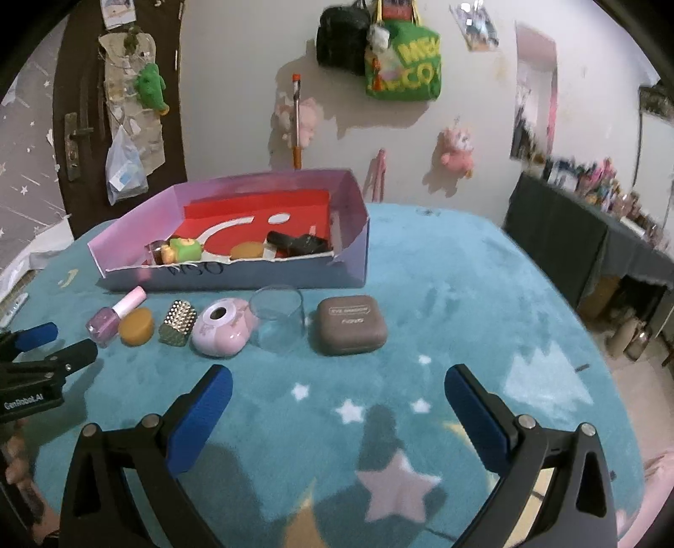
- please estimate depth for the spot at (216, 222)
- 37.4 cm
- I'd like the distance from the camera to the spot at (271, 124).
- 103.4 cm
- What depth does the camera see the spot at (266, 197) at?
- 38.4 cm
- Distance, the spot at (216, 222) to the spot at (377, 156)?
- 98.6 cm
